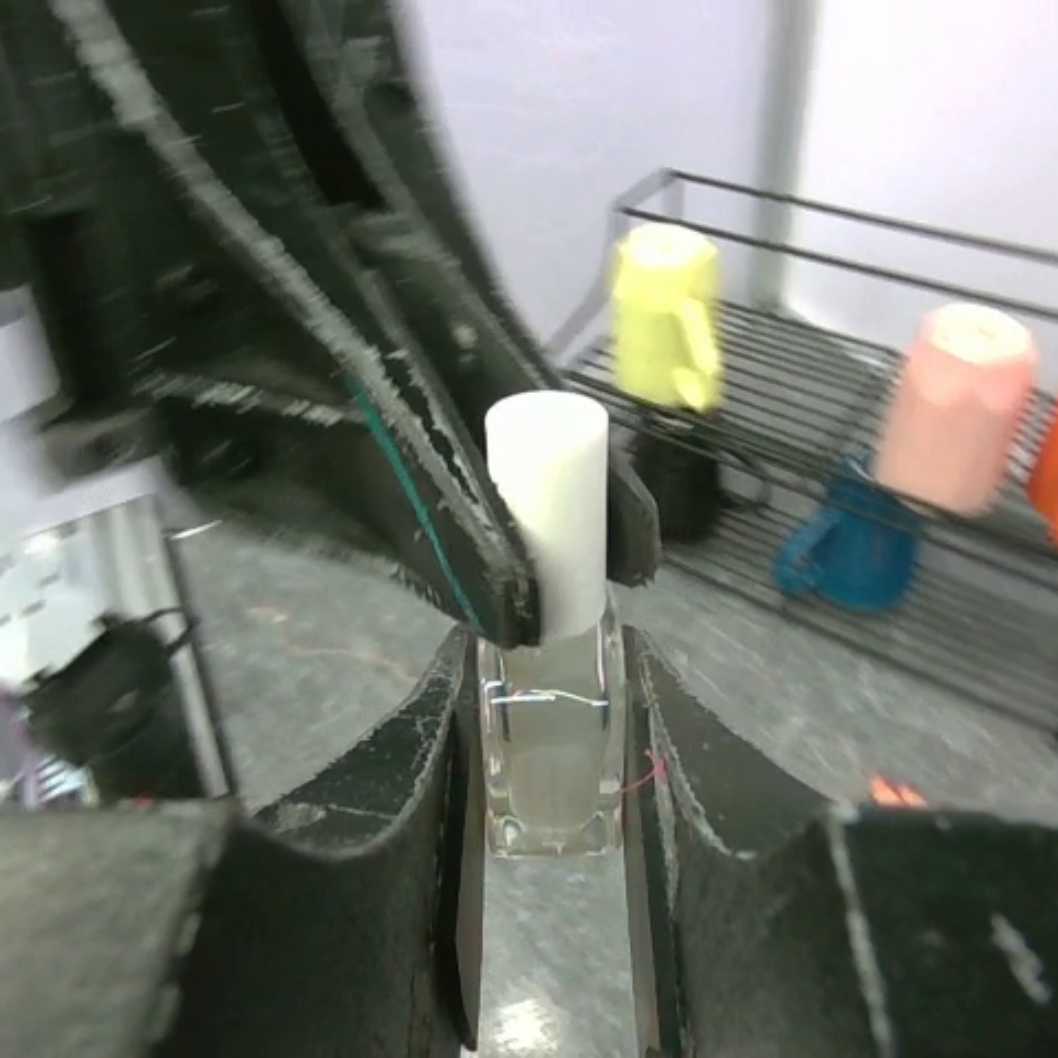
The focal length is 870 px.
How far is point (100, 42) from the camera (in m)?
0.110
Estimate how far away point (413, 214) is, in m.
0.129
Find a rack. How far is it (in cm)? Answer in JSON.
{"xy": [1019, 622], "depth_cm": 66.0}
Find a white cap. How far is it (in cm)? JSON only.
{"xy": [547, 435], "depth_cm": 10.6}
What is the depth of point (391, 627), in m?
0.701
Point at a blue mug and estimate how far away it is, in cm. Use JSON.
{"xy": [851, 556], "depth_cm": 63.7}
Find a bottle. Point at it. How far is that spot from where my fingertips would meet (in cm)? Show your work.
Where the fingertips would meet: pixel (560, 651), depth ≈ 14.9 cm
Bottle: pixel (554, 695), depth ≈ 11.9 cm
Forward = object depth - fingertip depth = 11.9 - 14.9 = -3.0 cm
Right of the fingertips ≈ 0.0 cm
Down from the fingertips ≈ 0.2 cm
Distance = √(forward² + right² + down²) = √((-3.0)² + 0.0² + 0.2²) = 3.0 cm
